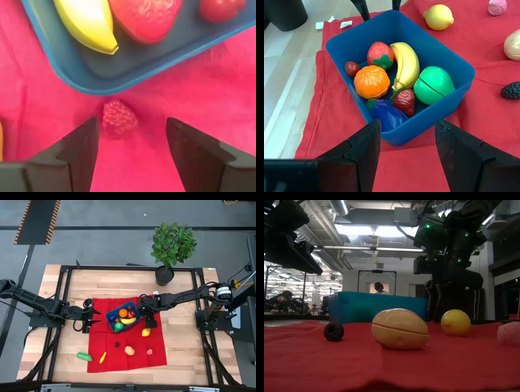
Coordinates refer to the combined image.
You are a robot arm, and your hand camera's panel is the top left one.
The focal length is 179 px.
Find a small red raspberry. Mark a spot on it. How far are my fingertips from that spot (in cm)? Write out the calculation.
Where the fingertips would meet: pixel (129, 129), depth ≈ 10.9 cm
Small red raspberry: pixel (118, 117), depth ≈ 13.0 cm
Ahead = object depth − fingertip depth = 13.0 − 10.9 = 2.1 cm
Right of the fingertips ≈ -0.6 cm
Down from the fingertips ≈ -0.5 cm
Total distance = √(ahead² + right² + down²) = √(2.1² + (-0.6)² + (-0.5)²) = 2.2 cm
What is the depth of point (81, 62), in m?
0.126
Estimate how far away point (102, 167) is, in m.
0.130
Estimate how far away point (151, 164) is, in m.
0.132
